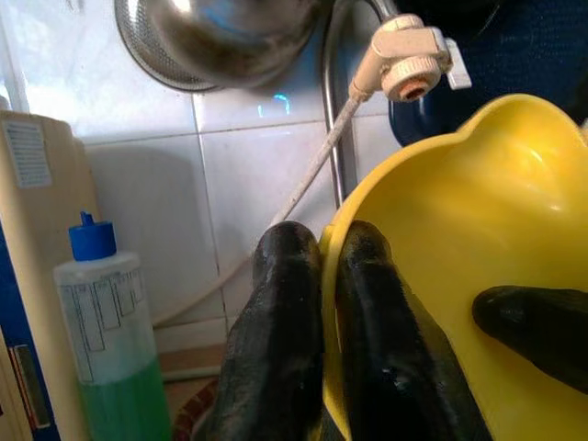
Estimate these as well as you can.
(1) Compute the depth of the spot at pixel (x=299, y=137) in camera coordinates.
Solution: It's about 46.3 cm away.
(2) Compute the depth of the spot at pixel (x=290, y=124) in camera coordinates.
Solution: It's about 45.9 cm away.
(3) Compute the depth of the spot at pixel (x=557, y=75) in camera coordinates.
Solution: It's about 44.4 cm away.
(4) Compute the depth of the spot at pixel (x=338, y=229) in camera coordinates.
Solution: It's about 9.3 cm away.
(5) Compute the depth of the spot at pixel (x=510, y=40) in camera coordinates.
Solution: It's about 42.8 cm away.
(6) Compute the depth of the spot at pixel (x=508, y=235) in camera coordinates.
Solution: It's about 15.4 cm away.
